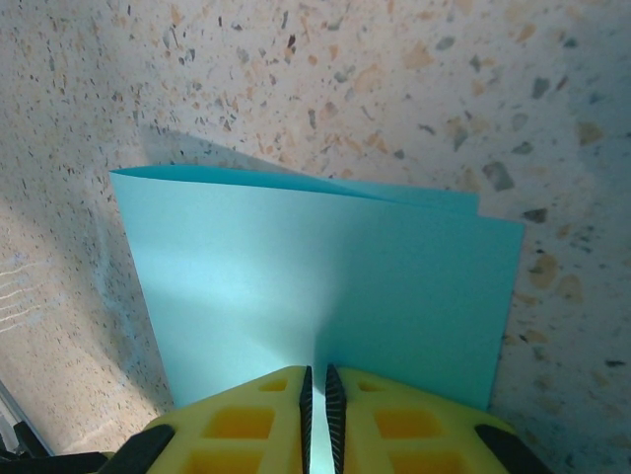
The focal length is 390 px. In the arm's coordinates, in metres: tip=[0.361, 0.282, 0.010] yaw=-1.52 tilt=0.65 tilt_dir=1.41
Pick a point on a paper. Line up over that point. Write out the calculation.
Paper: at (325, 286)
Spot straight below the gripper: (323, 383)
Offset right in the picture ≈ 0.002 m
Offset up in the picture ≈ 0.027 m
Picture right, in the arm's axes = (cos(yaw), sin(yaw)) = (cos(-1.52), sin(-1.52)) = (0.051, -0.999)
Picture up, in the arm's axes = (-sin(yaw), cos(yaw)) = (0.999, 0.051)
Move = offset right * picture right + offset up * picture up = 0.002 * (0.051, -0.999) + 0.027 * (0.999, 0.051) = (0.027, -0.001) m
Target = tip + move = (0.361, 0.282) + (0.027, -0.001) = (0.388, 0.281) m
Distance to move = sqrt(0.027^2 + (-0.001)^2) = 0.027 m
Lined up to begin with (within 0.02 m)? 0.027 >= 0.02, so no
